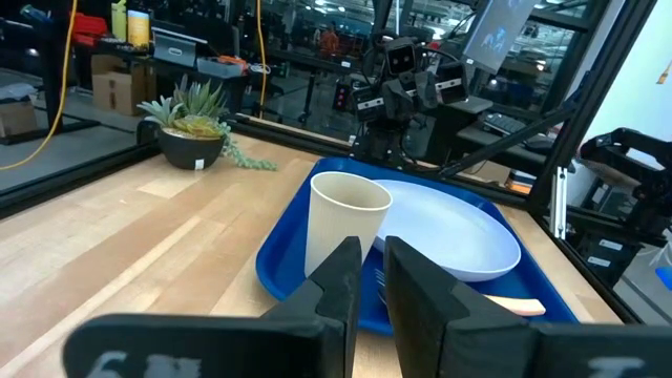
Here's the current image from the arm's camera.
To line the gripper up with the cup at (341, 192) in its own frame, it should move 0.8 cm left and 6.9 cm down.
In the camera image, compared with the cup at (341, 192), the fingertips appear lower.
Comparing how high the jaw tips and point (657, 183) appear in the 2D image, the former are lower.
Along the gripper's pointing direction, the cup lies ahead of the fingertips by 24.6 cm.
